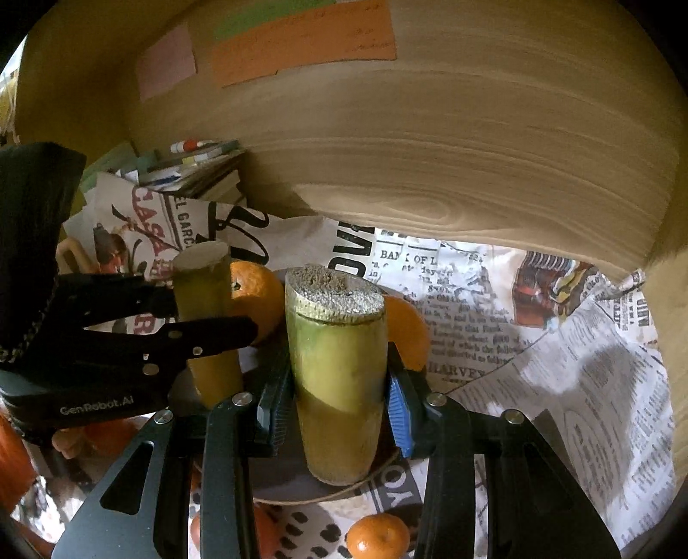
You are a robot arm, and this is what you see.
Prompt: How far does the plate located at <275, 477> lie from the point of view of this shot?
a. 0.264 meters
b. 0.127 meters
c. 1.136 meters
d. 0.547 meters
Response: b

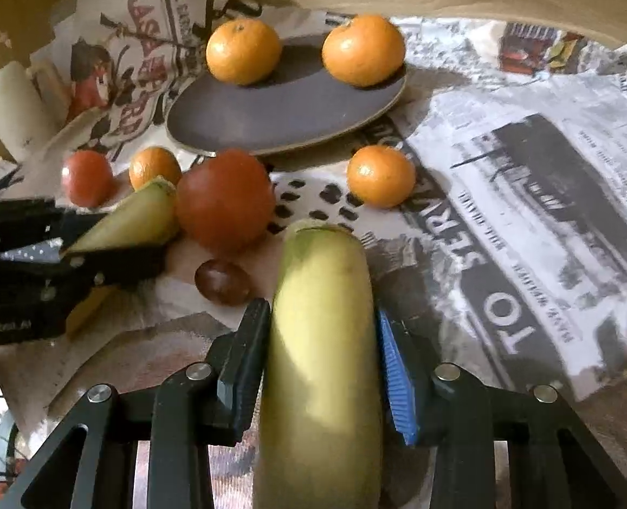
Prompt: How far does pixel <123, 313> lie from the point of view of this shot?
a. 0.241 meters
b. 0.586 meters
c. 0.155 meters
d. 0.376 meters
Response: c

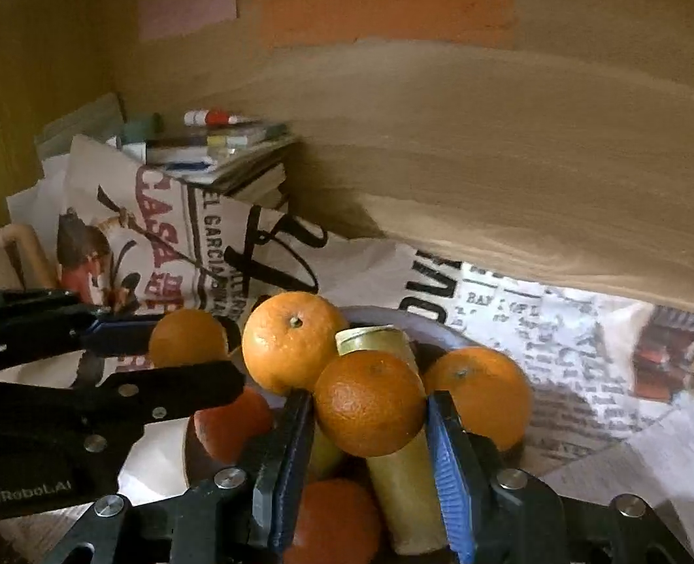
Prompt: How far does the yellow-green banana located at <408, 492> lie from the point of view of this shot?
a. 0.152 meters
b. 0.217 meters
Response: a

